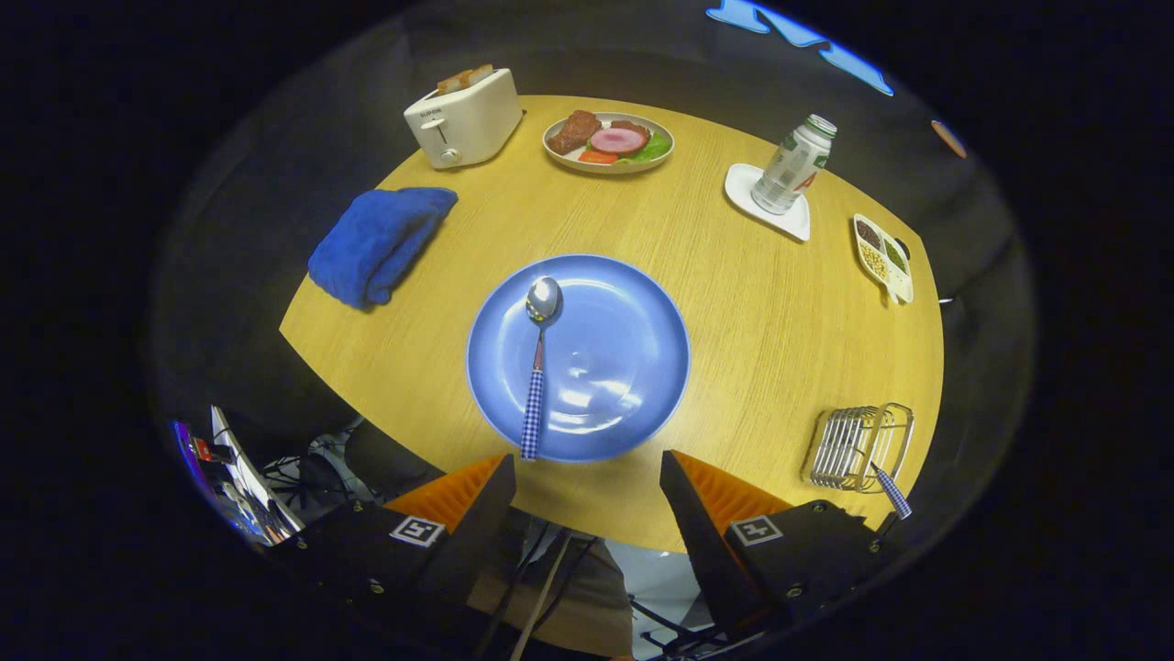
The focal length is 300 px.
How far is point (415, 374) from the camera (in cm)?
29.3
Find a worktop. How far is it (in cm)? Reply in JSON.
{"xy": [752, 304], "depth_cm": 30.5}
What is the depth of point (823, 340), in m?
0.29
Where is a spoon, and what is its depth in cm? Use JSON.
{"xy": [537, 367], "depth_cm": 27.9}
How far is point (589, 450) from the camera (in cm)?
25.2
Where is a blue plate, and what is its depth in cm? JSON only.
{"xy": [634, 367], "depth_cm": 28.4}
